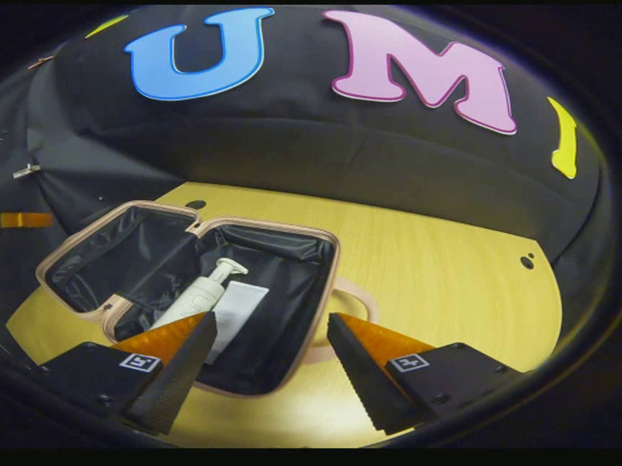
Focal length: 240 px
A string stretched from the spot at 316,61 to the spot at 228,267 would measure 41.2 cm.
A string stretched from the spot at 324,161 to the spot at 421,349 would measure 43.2 cm.
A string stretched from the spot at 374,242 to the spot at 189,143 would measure 48.9 cm.
